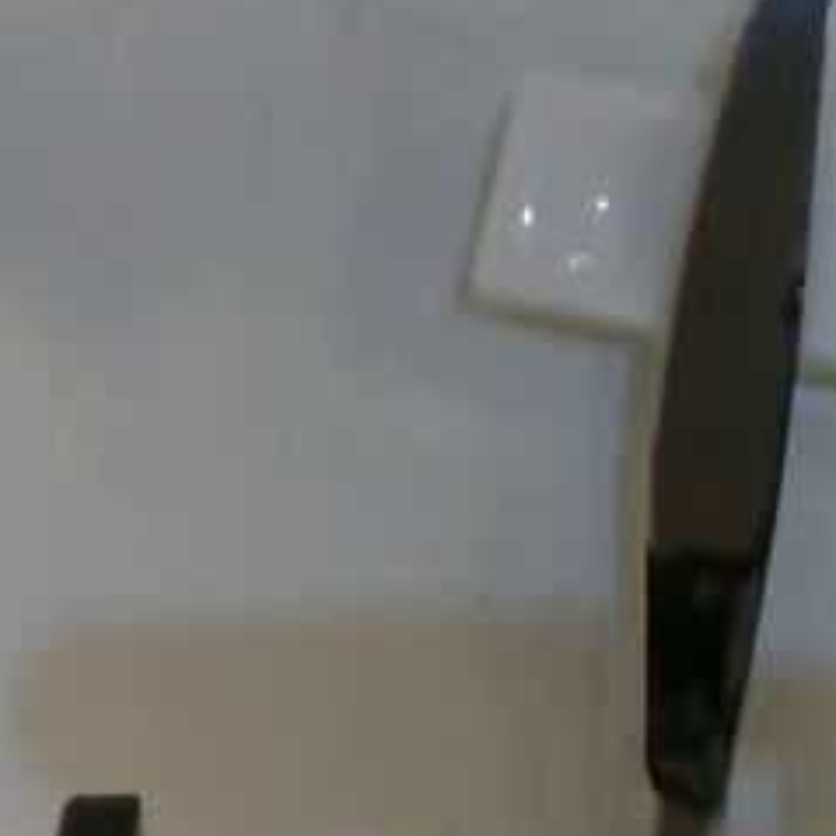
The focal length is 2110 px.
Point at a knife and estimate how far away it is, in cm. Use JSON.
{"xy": [732, 334], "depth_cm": 28.1}
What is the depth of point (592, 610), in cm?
29.7
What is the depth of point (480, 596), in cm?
30.1
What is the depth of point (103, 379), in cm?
31.7
